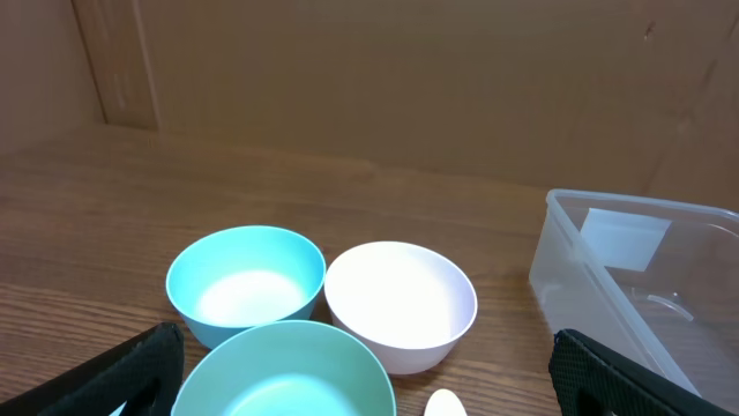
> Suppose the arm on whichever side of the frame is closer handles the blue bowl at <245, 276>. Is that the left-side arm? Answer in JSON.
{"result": "yes"}
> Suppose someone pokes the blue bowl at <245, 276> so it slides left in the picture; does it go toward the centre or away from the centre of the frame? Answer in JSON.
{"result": "away from the centre"}
